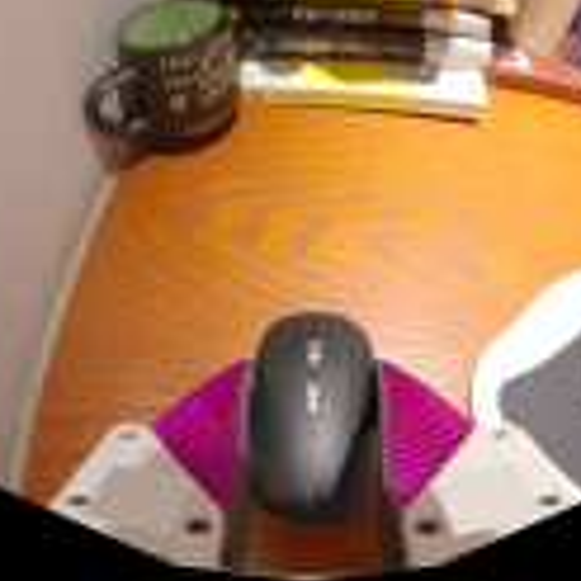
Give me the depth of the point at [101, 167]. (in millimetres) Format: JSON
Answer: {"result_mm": 282}
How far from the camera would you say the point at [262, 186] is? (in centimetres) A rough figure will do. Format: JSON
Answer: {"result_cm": 29}
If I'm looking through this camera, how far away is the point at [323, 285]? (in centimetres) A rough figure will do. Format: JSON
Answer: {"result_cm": 26}
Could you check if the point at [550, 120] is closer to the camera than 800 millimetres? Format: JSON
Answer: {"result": true}
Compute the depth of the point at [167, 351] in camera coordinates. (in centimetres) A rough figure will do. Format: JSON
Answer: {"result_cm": 24}
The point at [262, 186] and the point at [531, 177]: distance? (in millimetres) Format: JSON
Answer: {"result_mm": 218}
